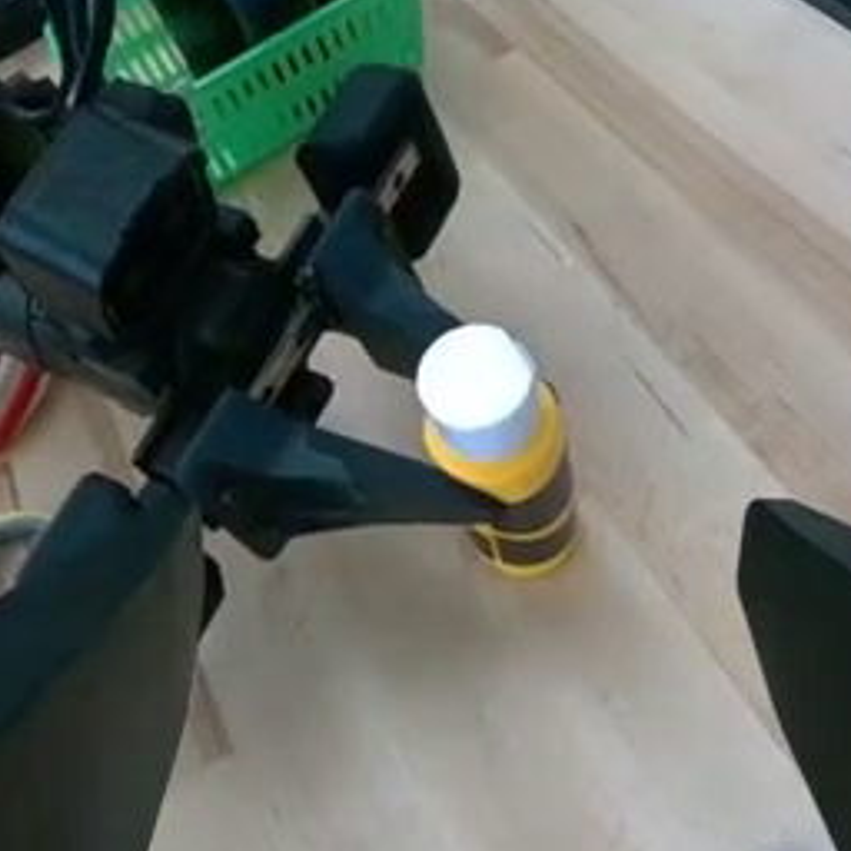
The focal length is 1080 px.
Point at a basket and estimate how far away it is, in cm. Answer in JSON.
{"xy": [260, 94], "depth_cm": 44.3}
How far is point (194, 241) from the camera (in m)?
0.30
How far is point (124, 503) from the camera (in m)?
0.27
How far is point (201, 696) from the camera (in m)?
0.33
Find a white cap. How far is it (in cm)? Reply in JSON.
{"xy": [477, 380], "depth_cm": 24.6}
